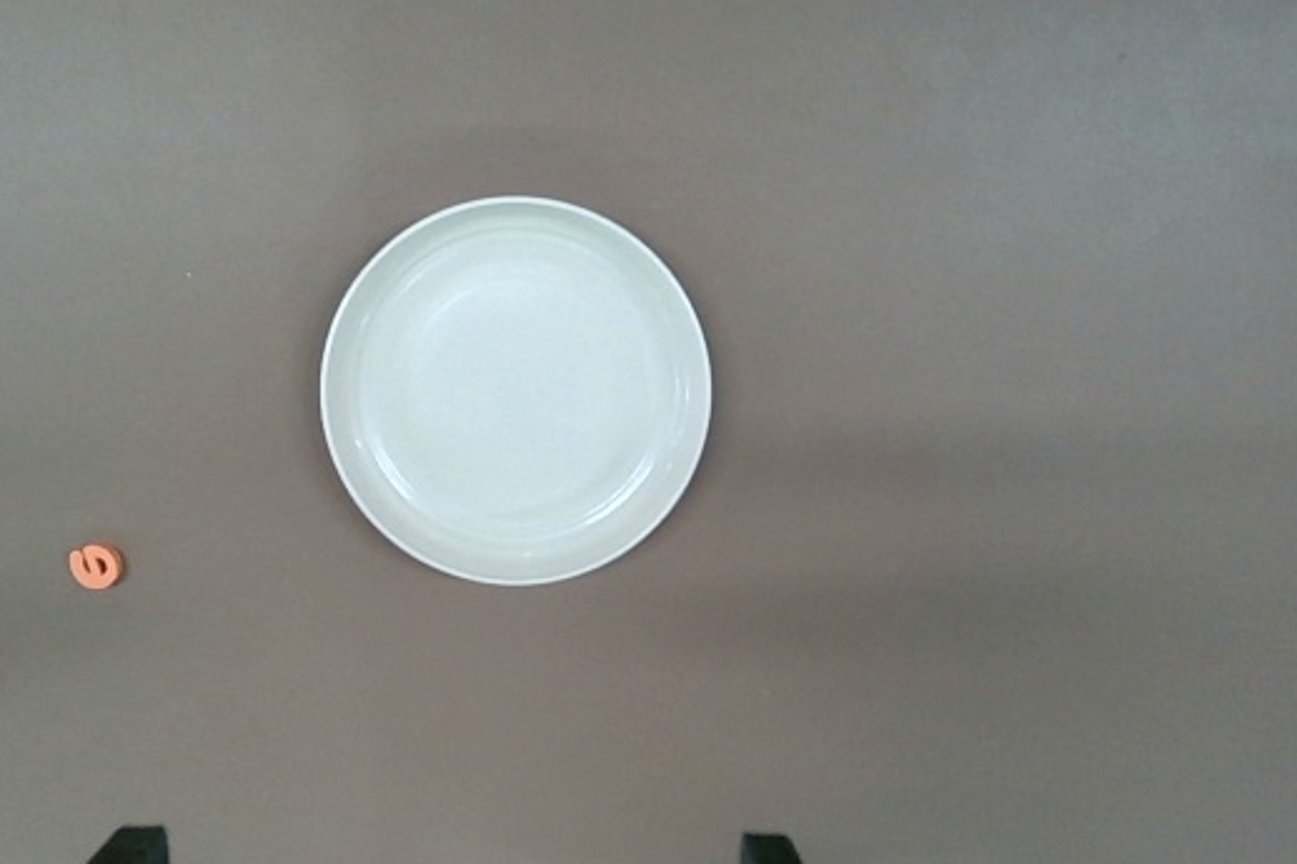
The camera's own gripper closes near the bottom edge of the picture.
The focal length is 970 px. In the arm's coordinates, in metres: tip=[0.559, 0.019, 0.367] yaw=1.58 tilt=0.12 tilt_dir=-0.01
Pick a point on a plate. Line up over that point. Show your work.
Plate: pixel (517, 361)
Going straight down, the gripper lands at: (501, 455)
Offset right in the image ≈ 0.009 m
Offset up in the image ≈ 0.050 m
Image right, in the arm's axes = (cos(yaw), sin(yaw)) = (cos(1.58), sin(1.58)) = (-0.009, 1.000)
Image up, in the arm's axes = (-sin(yaw), cos(yaw)) = (-1.000, -0.009)
Move = offset right × image right + offset up × image up = 0.009 × (-0.009, 1.000) + 0.050 × (-1.000, -0.009) = (-0.050, 0.009) m
New position = tip + move = (0.559, 0.019) + (-0.050, 0.009) = (0.509, 0.028) m
Distance to move = √((-0.050)² + 0.009²) = 0.051 m
Already lined up (within 0.02 m)? 0.051 ≥ 0.02, so no
